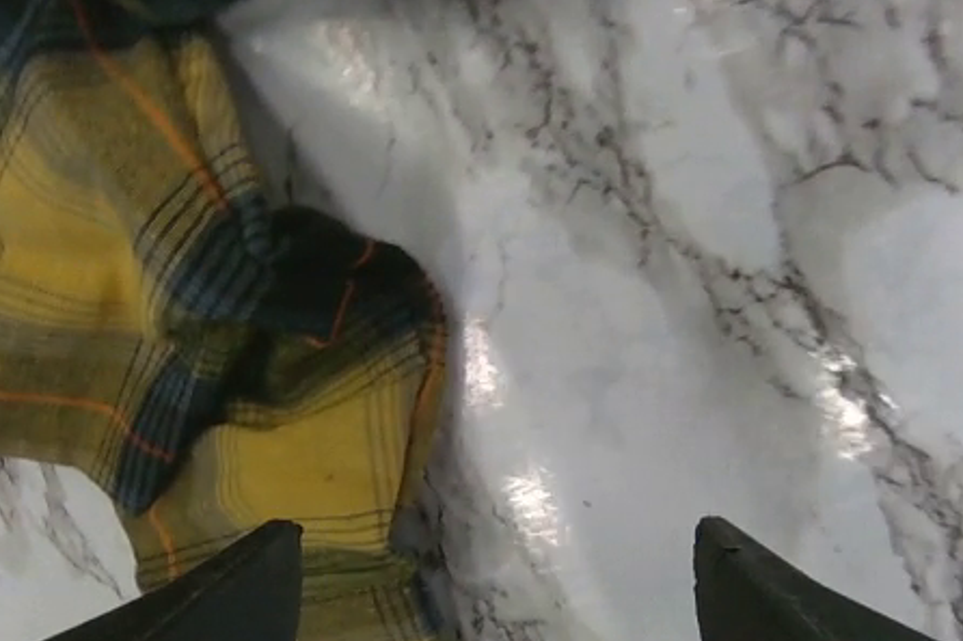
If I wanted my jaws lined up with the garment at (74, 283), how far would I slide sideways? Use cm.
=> 10.1 centimeters to the left.
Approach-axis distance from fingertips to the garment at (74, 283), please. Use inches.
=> ~2.9 inches.
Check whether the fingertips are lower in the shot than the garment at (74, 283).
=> Yes.
